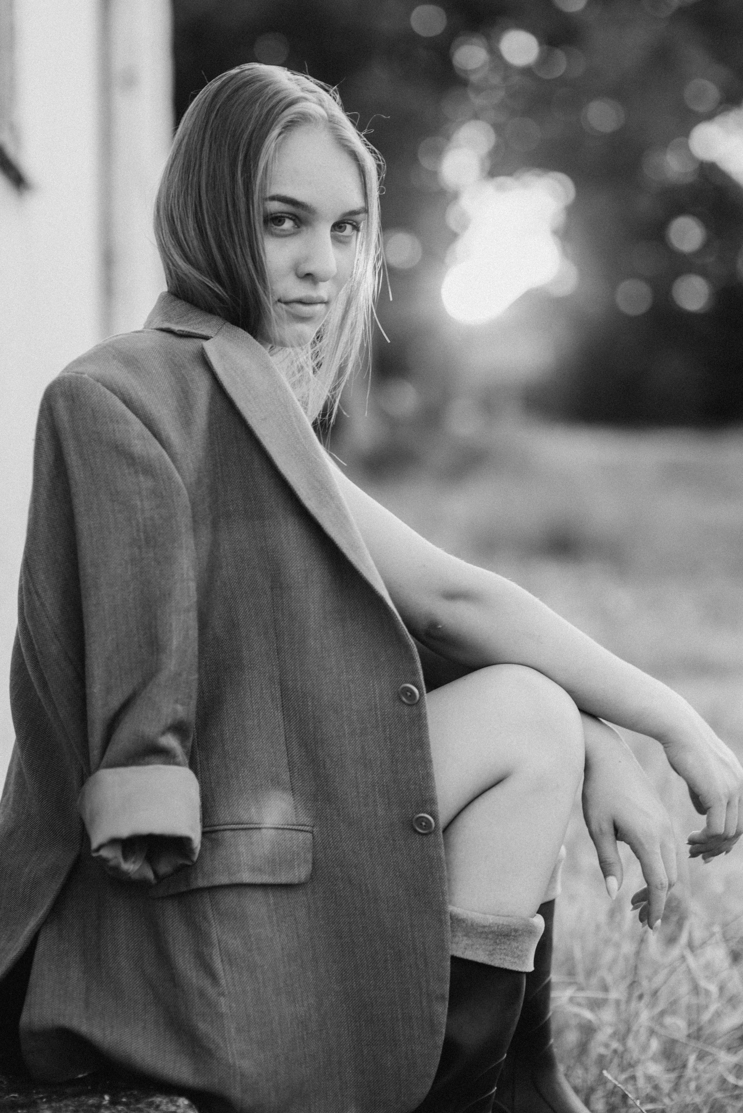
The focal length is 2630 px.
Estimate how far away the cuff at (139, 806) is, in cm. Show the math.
Edges: (79, 808), (200, 808)
Physical size ≈ 10.0 cm
Size in the image = 200 − 79 = 121 px
Depth = focal length × physical size ÷ size in the image = 2630 × 10.0 ÷ 121 = 217.4 cm
